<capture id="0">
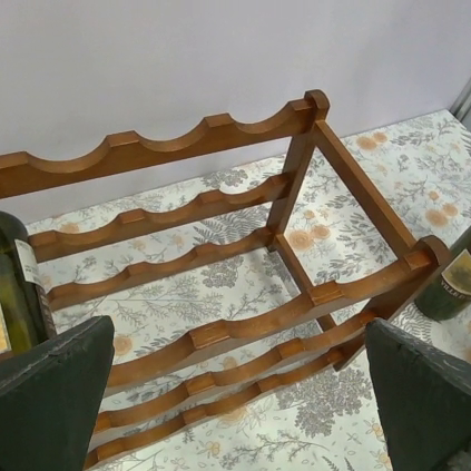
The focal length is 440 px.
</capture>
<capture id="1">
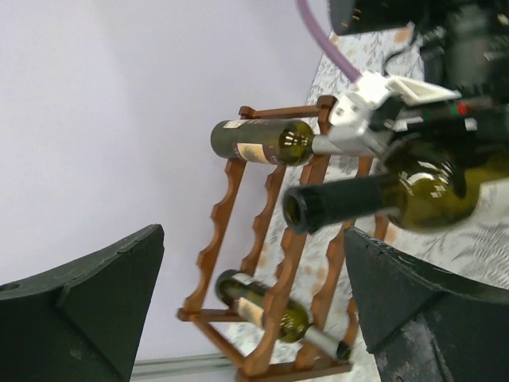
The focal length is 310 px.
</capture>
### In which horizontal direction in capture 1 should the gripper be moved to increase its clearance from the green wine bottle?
left

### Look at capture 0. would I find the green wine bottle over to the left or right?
left

